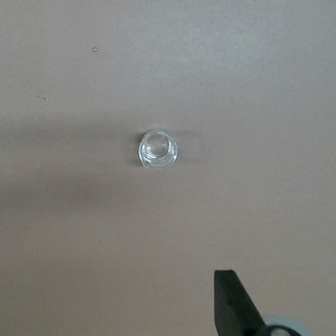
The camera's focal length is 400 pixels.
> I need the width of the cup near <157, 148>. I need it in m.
Side to side, the width of the cup near <157, 148> is about 0.06 m.
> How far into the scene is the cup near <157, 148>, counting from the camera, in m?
The distance from the camera to the cup near <157, 148> is 0.59 m.
